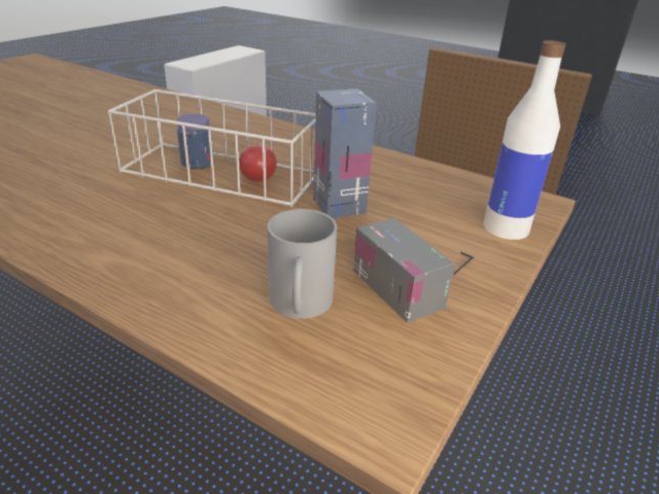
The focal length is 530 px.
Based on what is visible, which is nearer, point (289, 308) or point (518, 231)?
point (289, 308)

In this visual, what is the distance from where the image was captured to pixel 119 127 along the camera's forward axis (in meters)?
1.220

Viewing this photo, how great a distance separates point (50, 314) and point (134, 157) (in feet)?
2.553

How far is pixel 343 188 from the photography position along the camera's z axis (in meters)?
0.879

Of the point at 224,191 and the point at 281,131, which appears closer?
the point at 224,191

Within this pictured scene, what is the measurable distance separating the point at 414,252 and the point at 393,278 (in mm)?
43

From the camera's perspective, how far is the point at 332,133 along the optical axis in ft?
2.682

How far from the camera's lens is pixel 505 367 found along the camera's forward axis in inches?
57.66

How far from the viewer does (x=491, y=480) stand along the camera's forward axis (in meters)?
1.173

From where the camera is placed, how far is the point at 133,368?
1.403 meters

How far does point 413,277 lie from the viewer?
64.3cm

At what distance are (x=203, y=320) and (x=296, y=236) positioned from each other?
0.535ft

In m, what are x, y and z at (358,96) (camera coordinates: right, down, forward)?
(0.047, -0.240, 0.839)

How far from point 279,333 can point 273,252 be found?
4.01 inches

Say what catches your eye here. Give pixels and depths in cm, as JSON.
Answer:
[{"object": "mug", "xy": [303, 260], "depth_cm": 63.0}, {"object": "box", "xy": [343, 151], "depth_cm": 84.2}, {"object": "bottle", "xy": [526, 151], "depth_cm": 78.9}]

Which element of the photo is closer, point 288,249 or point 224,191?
point 288,249

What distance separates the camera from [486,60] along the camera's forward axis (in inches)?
85.67

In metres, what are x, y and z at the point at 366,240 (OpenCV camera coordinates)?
(0.050, -0.009, 0.721)
